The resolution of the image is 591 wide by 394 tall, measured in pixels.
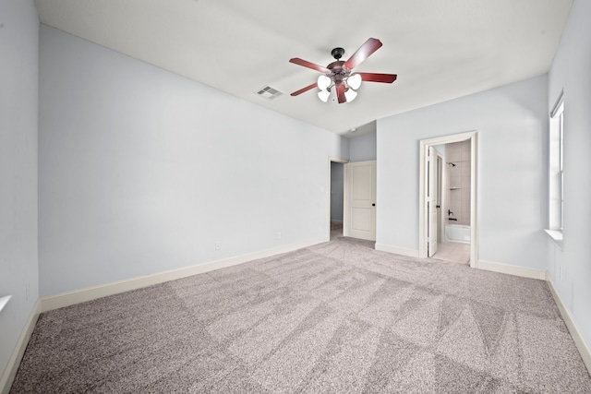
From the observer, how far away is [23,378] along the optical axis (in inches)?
53.3

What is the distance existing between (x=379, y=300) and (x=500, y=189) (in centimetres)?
261

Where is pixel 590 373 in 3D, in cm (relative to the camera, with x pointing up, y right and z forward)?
(-111, 186, 139)

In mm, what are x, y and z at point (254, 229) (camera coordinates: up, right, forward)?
(-576, -733, 3930)

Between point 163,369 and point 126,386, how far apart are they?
0.20 meters

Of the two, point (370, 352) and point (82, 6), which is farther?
point (82, 6)

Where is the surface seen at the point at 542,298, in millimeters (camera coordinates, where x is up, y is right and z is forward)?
(-1112, 2704, 2412)

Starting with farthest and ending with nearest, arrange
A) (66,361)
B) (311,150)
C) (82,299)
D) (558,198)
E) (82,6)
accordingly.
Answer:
1. (311,150)
2. (558,198)
3. (82,299)
4. (82,6)
5. (66,361)

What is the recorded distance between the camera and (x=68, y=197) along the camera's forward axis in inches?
88.9

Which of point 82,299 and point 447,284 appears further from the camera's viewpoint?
point 447,284

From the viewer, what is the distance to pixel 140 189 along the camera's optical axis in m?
2.69

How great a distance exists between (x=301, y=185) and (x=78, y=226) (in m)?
3.52

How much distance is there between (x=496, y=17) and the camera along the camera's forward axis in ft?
6.63

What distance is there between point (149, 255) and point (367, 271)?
117 inches

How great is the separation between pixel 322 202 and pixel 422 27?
3.71 metres

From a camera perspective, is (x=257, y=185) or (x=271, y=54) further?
(x=257, y=185)

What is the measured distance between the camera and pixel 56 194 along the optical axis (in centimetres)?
220

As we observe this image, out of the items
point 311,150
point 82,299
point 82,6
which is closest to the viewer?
point 82,6

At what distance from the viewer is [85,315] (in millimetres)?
2074

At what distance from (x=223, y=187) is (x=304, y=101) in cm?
201

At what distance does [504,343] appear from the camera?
1679mm

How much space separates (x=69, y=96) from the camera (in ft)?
7.44

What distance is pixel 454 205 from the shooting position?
5.89 metres
